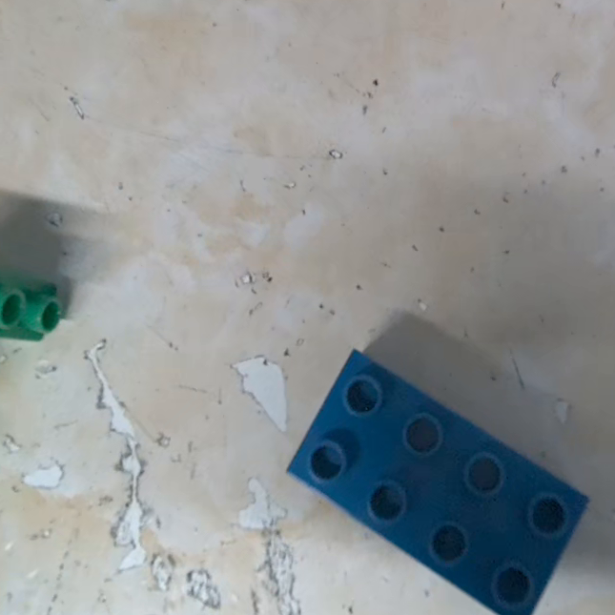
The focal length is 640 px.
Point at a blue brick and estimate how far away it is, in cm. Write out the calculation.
Position in the image: (395, 457)
Opposite edges: (318, 412), (555, 564)
Apparent span = sqrt((555 - 318)^2 + (564 - 412)^2) = 282 px
Real span: about 6.2 cm
Depth = focal length * real span / apparent span = 640 * 6.2 / 282 = 14.1 cm
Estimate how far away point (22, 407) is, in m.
0.176
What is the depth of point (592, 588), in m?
0.159
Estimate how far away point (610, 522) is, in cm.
16.1
